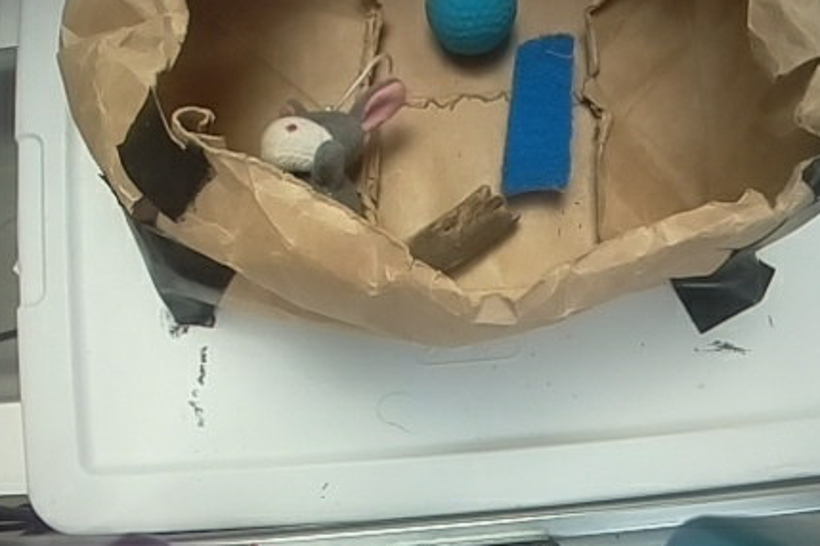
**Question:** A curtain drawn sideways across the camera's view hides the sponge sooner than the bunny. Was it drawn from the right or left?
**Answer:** Right.

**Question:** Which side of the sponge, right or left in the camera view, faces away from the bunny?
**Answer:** Right.

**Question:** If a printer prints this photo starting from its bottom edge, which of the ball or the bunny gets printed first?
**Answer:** The bunny.

